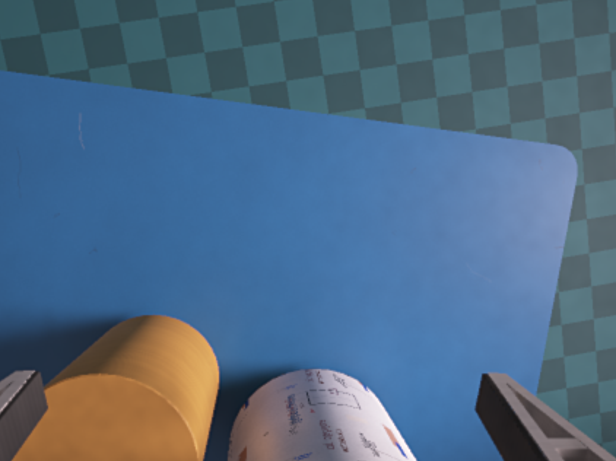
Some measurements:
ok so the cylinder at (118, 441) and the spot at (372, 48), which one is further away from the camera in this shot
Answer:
spot at (372, 48)
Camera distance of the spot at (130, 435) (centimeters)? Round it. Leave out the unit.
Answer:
13
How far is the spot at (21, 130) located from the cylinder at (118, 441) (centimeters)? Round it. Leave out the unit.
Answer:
13
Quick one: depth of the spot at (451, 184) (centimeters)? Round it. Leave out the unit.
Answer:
21
